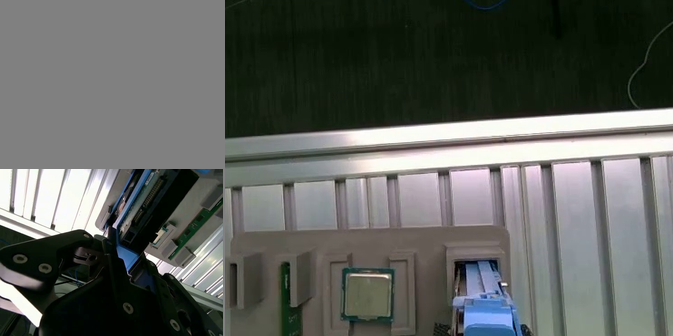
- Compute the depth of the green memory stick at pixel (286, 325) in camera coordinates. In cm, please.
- ~24.2 cm
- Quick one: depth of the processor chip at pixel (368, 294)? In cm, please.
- ~25.0 cm
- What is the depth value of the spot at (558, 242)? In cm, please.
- ~27.2 cm
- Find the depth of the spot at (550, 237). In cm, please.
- ~27.3 cm
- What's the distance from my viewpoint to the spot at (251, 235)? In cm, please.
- ~26.9 cm
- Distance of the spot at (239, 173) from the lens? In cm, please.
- ~27.7 cm
